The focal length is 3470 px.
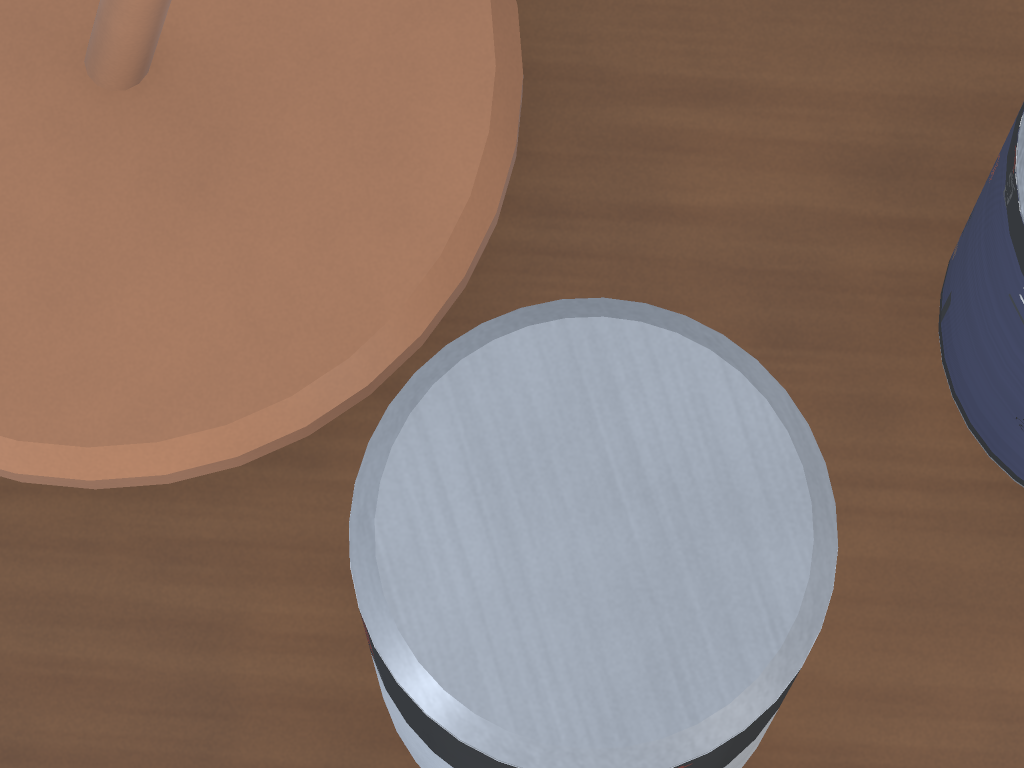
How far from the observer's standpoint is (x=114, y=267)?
2.048 feet

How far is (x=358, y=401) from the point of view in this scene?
24.85 inches

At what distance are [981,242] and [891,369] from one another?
0.066m

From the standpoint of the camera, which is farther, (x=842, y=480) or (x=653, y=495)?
(x=842, y=480)

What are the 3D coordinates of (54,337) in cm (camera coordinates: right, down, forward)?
(-8.2, -0.8, 62.1)

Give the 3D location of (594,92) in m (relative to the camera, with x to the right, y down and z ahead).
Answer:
(0.015, -0.055, 0.651)

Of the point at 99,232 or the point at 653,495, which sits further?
the point at 99,232

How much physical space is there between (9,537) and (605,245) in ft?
0.401

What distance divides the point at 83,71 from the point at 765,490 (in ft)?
0.580

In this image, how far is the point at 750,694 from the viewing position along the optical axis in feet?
1.691

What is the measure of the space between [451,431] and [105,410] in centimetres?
11.4

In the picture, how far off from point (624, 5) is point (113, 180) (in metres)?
0.103

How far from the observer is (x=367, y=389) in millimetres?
627

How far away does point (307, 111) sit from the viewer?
631 mm

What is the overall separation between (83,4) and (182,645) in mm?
119

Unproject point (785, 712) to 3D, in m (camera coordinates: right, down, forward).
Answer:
(0.049, 0.059, 0.624)

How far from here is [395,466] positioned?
52.2cm

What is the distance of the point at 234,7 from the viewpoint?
2.085 feet

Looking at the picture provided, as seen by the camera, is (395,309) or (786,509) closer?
(786,509)

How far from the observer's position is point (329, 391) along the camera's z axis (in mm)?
622

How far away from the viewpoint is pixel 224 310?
62.3 cm
